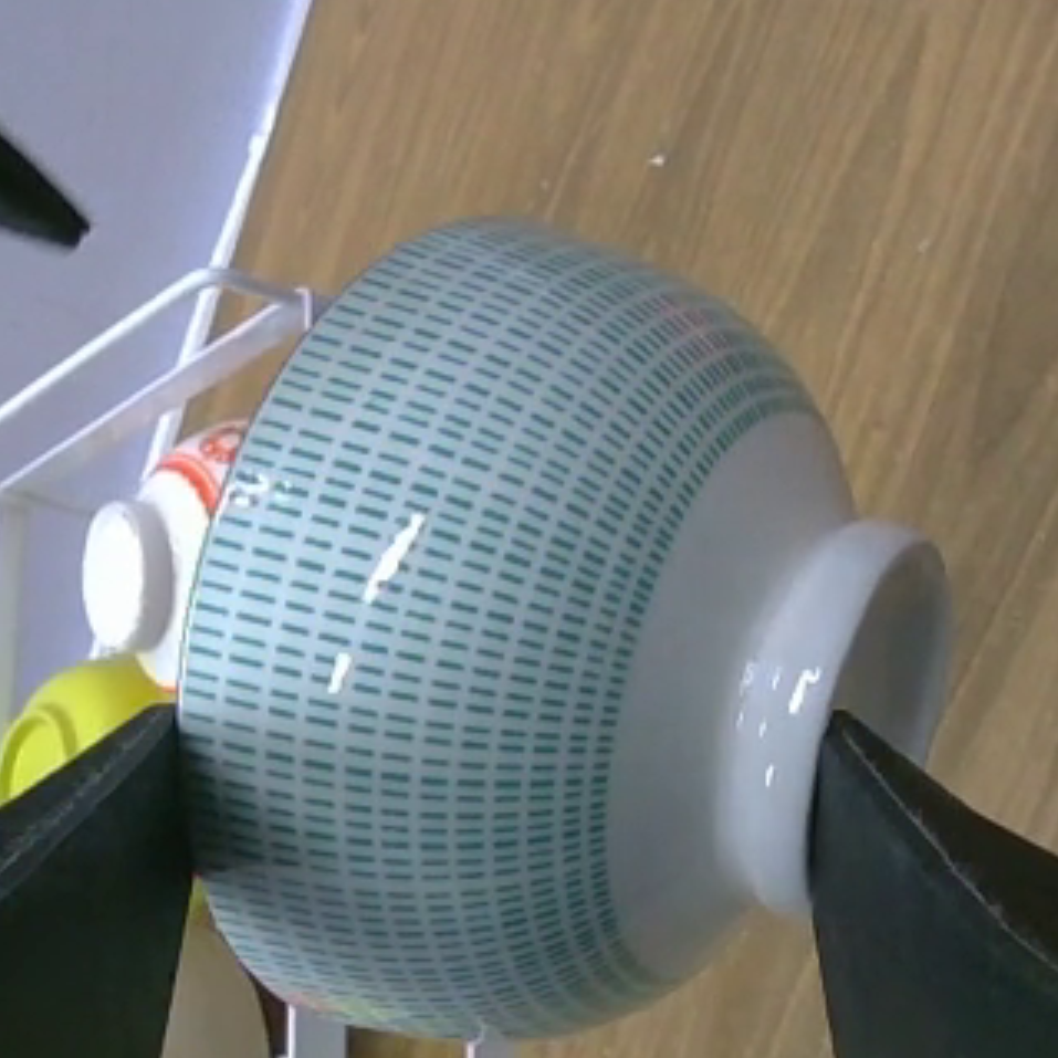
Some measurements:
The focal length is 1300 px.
Would getting the dish rack seen at (28, 495) to the pale teal-patterned bowl seen at (535, 552) involve moving it closer to the camera or farther from the camera? Answer: Closer
which way should the dish rack seen at (28, 495) move sideways to be horizontally centered in the image? one word please. Answer: Right
If the robot picked up the dish rack seen at (28, 495), would it need to carry it left or right to reach the pale teal-patterned bowl seen at (535, 552)? Answer: Right
Is the pale teal-patterned bowl seen at (535, 552) over 10 cm wide? Answer: Nope
